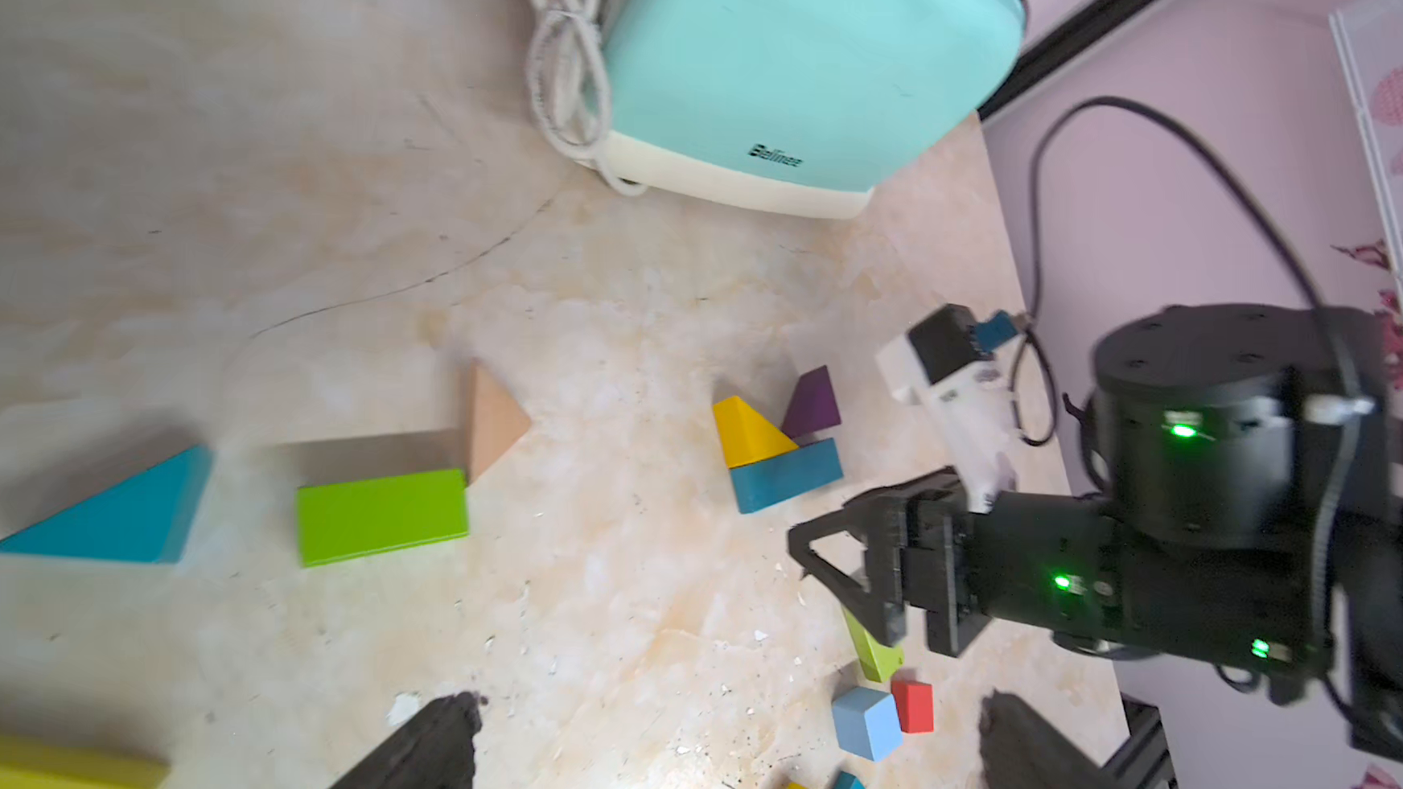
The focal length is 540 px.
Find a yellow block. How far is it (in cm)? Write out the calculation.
Position in the image: (751, 441)
Edge pixels: (748, 404), (762, 460)
Size in pixels = sqrt((762 - 748)^2 + (460 - 404)^2) = 58 px
Physical size: about 3.4 cm
Depth = focal length * physical size / size in pixels = 540 * 3.4 / 58 = 31.7 cm
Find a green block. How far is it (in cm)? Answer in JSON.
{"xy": [360, 518], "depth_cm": 21.6}
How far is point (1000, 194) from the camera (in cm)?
71.8
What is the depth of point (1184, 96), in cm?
56.6
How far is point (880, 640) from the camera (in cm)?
26.0
